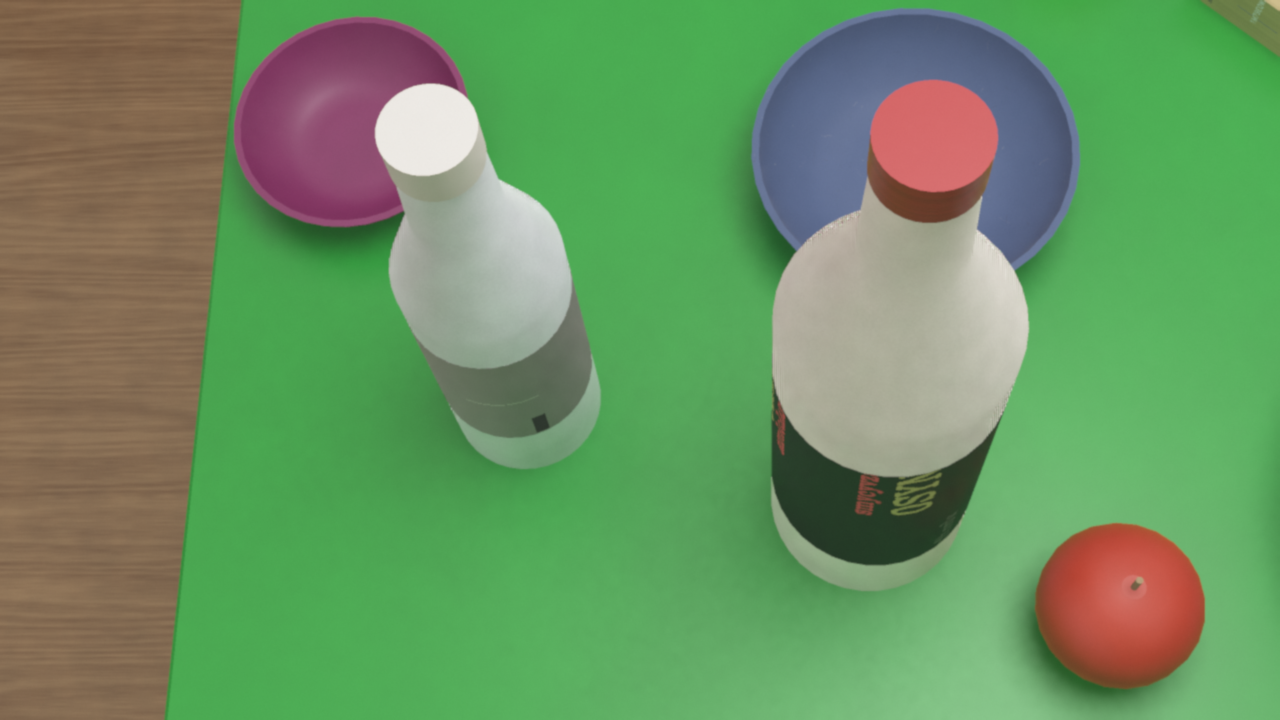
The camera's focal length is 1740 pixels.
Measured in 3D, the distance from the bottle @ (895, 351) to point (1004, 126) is 29 centimetres.
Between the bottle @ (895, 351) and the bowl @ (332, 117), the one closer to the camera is the bottle.
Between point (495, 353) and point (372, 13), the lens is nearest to point (495, 353).
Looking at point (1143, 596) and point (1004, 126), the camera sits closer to point (1143, 596).
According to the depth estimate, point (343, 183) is 76 centimetres from the camera.
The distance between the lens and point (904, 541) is 61 centimetres.
